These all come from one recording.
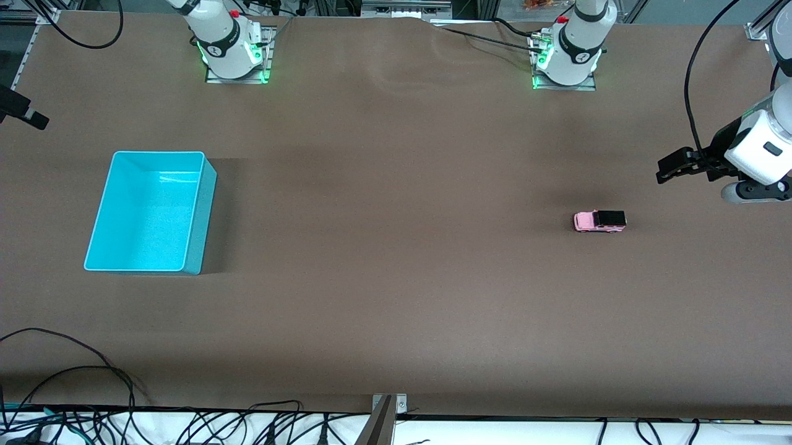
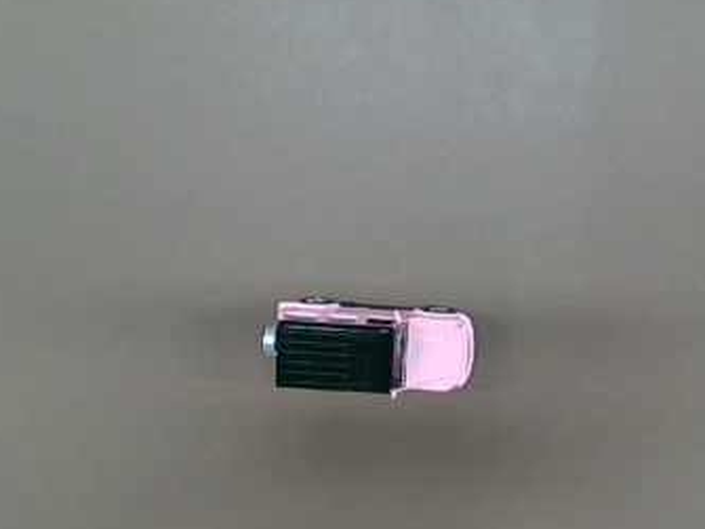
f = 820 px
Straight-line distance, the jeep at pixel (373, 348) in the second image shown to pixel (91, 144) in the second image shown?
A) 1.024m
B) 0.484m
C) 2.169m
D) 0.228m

D)

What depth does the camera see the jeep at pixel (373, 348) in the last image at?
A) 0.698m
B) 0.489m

B)

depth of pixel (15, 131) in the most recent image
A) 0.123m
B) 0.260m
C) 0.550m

C)

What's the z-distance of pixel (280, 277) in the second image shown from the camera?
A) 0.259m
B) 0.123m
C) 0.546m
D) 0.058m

C)

